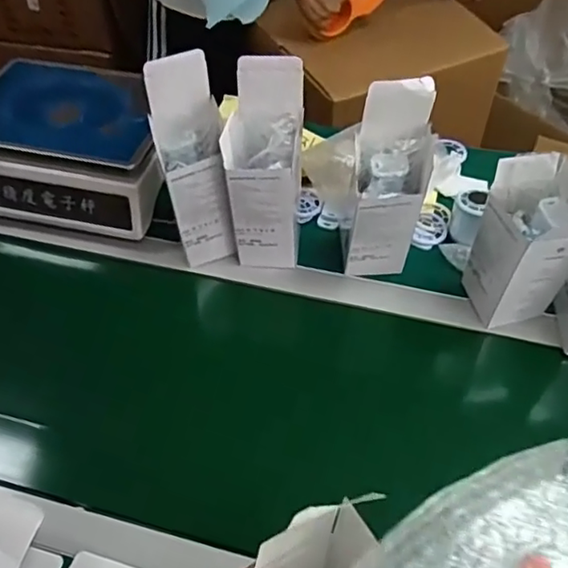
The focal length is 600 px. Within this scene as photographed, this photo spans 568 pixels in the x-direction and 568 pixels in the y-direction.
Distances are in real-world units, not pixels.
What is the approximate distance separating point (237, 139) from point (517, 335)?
39.4 cm

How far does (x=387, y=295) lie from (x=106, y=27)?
1140 mm

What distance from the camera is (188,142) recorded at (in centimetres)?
66.7

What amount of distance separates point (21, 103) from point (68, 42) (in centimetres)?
83.2

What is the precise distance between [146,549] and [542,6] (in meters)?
1.54

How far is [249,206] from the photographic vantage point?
0.68m

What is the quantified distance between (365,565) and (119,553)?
1.201ft

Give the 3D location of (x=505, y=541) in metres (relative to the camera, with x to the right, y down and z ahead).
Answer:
(0.110, 0.128, 0.299)

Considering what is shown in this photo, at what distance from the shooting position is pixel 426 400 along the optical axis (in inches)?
31.77

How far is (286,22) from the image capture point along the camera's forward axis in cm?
118.7

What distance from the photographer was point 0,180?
78.2 centimetres

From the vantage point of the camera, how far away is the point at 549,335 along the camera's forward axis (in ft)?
2.30

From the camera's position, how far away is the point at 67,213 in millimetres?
776

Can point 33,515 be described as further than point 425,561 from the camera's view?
Yes

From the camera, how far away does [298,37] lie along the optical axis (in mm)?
1211

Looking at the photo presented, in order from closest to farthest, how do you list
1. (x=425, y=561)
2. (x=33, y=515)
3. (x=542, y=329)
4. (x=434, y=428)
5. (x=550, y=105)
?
(x=425, y=561) < (x=33, y=515) < (x=542, y=329) < (x=434, y=428) < (x=550, y=105)

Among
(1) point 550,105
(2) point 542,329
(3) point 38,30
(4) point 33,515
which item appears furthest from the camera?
(1) point 550,105

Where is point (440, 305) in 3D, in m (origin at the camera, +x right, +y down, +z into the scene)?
(0.190, 0.026, 0.729)

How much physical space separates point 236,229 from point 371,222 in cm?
16.4

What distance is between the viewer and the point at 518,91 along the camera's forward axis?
159.5cm

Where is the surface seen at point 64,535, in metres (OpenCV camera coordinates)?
(-0.209, 0.240, 0.572)

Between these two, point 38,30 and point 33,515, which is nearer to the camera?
point 33,515

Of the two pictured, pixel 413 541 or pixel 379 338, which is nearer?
pixel 413 541
